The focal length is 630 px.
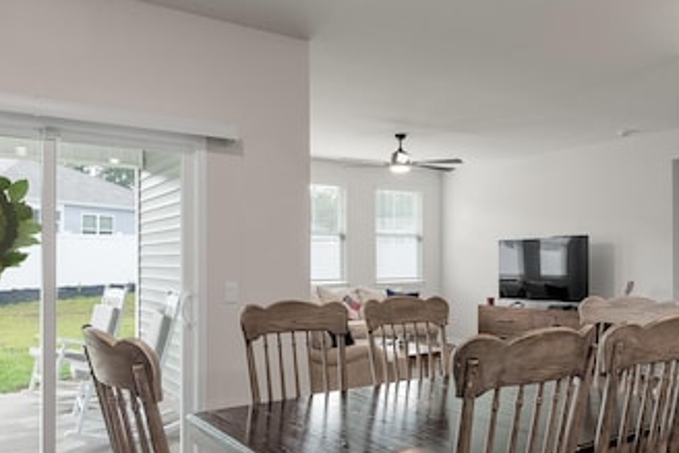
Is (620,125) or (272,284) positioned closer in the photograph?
(272,284)

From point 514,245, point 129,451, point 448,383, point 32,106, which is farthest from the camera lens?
point 514,245

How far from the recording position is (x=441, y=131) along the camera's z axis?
22.6 feet

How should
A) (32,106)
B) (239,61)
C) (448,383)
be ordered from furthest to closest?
(239,61) → (32,106) → (448,383)

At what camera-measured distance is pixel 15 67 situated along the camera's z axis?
10.6 ft

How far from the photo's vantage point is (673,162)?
6533 mm

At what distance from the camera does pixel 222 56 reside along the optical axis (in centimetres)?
384

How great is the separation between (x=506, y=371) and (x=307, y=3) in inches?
109

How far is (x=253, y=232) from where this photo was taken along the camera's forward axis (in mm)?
3898

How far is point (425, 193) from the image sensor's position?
9576 millimetres

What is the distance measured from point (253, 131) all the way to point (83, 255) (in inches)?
47.5

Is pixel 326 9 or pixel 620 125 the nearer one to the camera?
pixel 326 9

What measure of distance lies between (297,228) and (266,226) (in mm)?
205

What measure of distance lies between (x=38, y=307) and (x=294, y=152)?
1.71 m

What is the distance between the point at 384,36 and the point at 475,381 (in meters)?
3.20

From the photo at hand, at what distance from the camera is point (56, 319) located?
3.40 metres

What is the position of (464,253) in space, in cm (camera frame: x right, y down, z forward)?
(187, 41, 923)

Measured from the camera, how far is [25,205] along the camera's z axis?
3367mm

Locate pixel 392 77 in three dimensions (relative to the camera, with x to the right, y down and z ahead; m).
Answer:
(0.42, -1.15, 4.97)

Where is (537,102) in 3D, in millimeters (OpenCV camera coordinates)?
(1783, -1106, 5624)

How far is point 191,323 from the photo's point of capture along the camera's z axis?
371 centimetres

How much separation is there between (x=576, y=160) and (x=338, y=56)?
4.31 metres

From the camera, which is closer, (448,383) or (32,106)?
(448,383)
